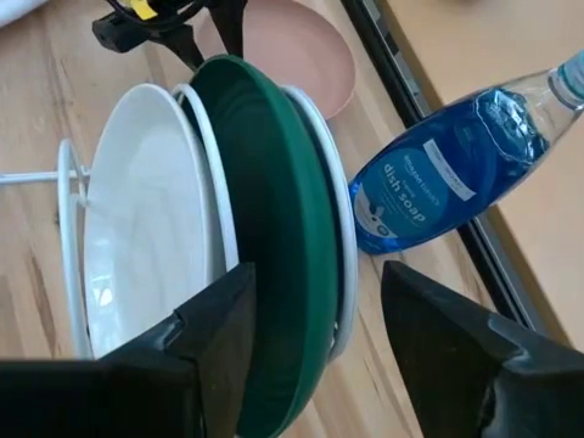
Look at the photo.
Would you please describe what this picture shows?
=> A wrist or gripper camera looks down at plates standing upright in a white rack on a wooden surface, with a bottle of blue dish soap beside them and dark gripper fingers at the bottom edge.
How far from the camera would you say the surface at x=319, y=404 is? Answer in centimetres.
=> Around 38.3 cm.
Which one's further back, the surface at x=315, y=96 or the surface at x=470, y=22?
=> The surface at x=470, y=22.
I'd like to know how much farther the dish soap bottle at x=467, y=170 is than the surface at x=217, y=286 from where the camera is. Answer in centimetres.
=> Around 22.1 cm.
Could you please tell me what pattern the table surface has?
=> The table surface has a light wood grain pattern with some darker streaks.
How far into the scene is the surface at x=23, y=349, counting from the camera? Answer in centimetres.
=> Around 31.6 cm.
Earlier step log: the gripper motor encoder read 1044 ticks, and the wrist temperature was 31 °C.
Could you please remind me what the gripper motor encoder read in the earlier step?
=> 1044 ticks
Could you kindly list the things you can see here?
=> I can see a white rack, white and green plates, a pink plate, a bottle of blue dish soap, a black object with a yellow part, and dark gripper fingers.
